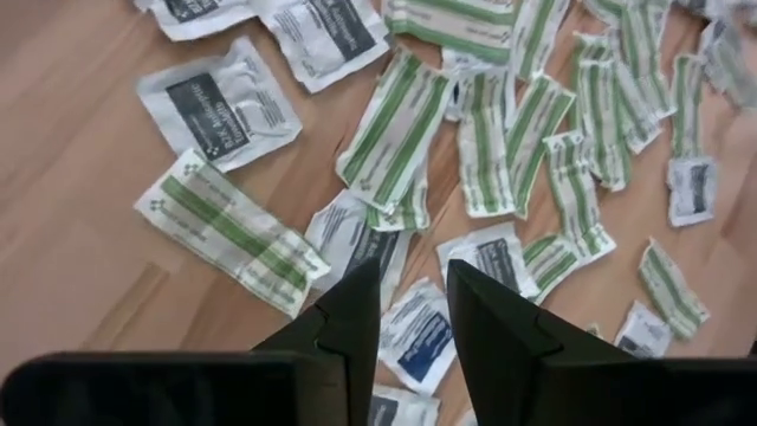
- The packet at (193,205): how wide (millimetres)?
- Looks like 33 mm.
- how far away is the packet at (193,205) from the white sachet at (416,344)
(Unit: millimetres)
- Straight line: 133 mm.
- How far into the scene is the packet at (193,205), counting from the camera (millimetres)?
- Somewhere near 167 mm.
- What size is the packet at (193,205) along its longest edge (millimetres)?
- I'd say 82 mm.
